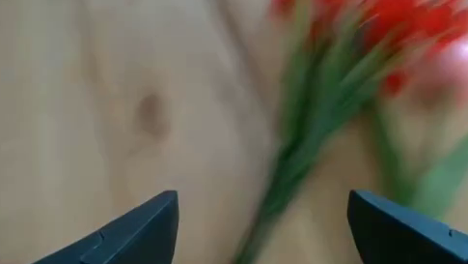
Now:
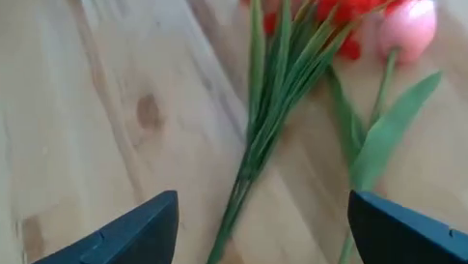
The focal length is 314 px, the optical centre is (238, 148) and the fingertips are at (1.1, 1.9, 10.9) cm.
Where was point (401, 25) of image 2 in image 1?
[455, 62]
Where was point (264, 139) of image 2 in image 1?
[295, 167]
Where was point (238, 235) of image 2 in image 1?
out of view
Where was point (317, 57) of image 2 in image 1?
[368, 80]
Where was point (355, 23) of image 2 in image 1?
[407, 51]
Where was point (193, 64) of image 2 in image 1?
[214, 69]
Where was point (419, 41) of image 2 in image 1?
out of view
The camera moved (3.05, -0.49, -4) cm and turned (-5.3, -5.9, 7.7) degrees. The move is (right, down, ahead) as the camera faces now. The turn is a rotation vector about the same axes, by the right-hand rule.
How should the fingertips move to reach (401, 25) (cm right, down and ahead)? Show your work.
In image 1: (455, 62)
Lens distortion: small
With the camera's turn undone = (455, 62) rotated by (5.3, 5.9, -7.7) degrees = (498, -13)
Disparity in x = 498 − 401 = 97 px
Pixels from centre = 498 − 238 = 260 px
Depth = (focal length × move right − pixels from centre × move ahead) / disparity = (314 × 3.05 − 260 × (-4)) / 97 = (957.7 − (-1040)) / 97 = 1997.7 / 97 = 20.6 cm
Right of the camera = (x − centre x) × depth / focal length = (401 − 238) × 20.6 / 314 = 10.7 cm
Down from the camera = (y − centre y) × depth / focal length = (25 − 148) × 20.6 / 314 = -8.1 cm
From the fingertips = (right, down, depth) − fingertips = (10.7, -8.1, 20.6) − (1.1, 1.9, 10.9) = (9.6, -10.0, 9.7) cm
Is that point where the fingertips would close? no
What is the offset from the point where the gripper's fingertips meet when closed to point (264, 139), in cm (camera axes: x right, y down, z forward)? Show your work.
In image 1: (295, 167)
Lens distortion: small
With the camera's turn undone = (295, 167) rotated by (5.3, 5.9, -7.7) degrees = (329, 128)
Disparity in x = 329 − 264 = 65 px
Pixels from centre = 329 − 238 = 91 px
Depth = (focal length × move right − pixels from centre × move ahead) / disparity = (314 × 3.05 − 91 × (-4)) / 65 = (957.7 − (-364)) / 65 = 1321.7 / 65 = 20.3 cm
Right of the camera = (x − centre x) × depth / focal length = (264 − 238) × 20.3 / 314 = 1.7 cm
Down from the camera = (y − centre y) × depth / focal length = (139 − 148) × 20.3 / 314 = -0.6 cm
From the fingertips = (right, down, depth) − fingertips = (1.7, -0.6, 20.3) − (1.1, 1.9, 10.9) = (0.6, -2.5, 9.4) cm
Is that point where the fingertips would close? no
